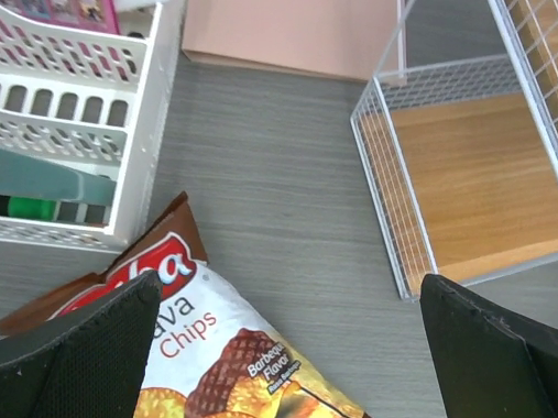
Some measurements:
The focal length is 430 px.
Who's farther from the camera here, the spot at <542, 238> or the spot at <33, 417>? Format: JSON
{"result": "spot at <542, 238>"}
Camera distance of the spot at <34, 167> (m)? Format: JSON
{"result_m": 0.238}
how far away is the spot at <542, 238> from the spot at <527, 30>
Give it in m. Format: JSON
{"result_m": 0.290}
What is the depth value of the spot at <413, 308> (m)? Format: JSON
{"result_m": 0.407}
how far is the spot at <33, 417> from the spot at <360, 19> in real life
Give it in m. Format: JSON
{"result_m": 0.502}
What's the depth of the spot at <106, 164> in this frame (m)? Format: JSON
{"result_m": 0.411}
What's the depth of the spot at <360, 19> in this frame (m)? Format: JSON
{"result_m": 0.489}
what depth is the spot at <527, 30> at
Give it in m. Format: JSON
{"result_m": 0.208}
